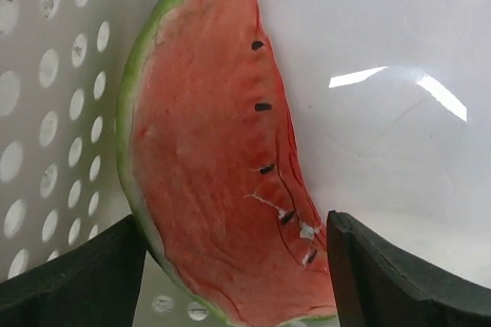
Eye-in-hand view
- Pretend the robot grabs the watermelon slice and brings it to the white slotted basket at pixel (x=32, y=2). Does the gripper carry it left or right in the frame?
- left
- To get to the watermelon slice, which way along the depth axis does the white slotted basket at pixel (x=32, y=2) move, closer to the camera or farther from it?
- farther
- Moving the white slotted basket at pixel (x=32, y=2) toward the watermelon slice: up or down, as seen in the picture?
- down
